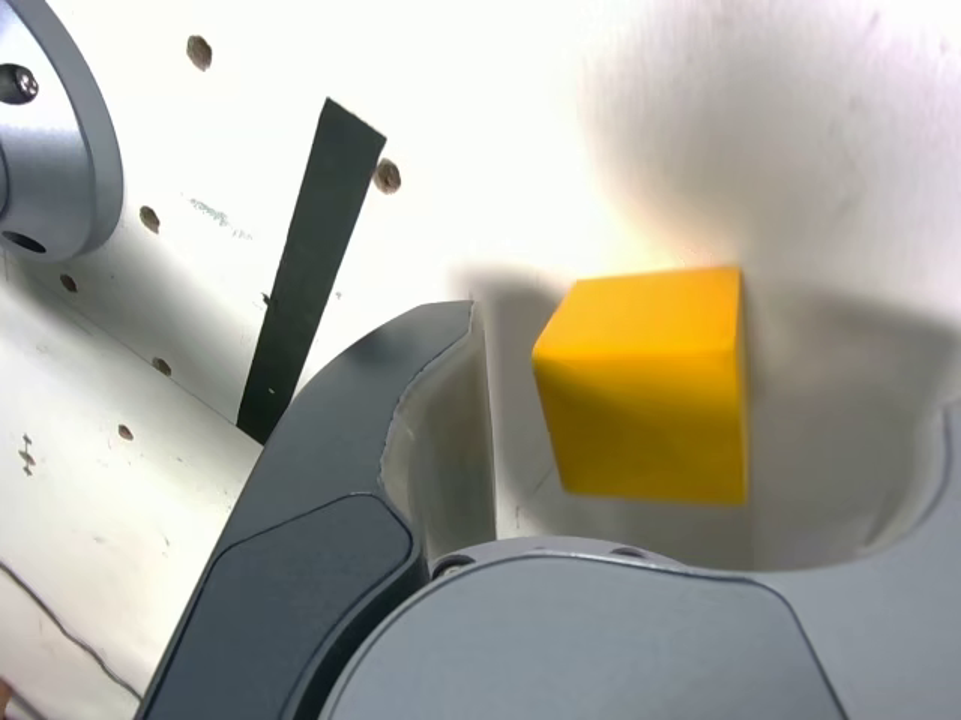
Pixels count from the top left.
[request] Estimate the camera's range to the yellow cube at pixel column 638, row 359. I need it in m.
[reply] 0.114 meters
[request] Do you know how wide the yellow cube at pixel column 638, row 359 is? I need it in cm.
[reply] 4.0 centimeters
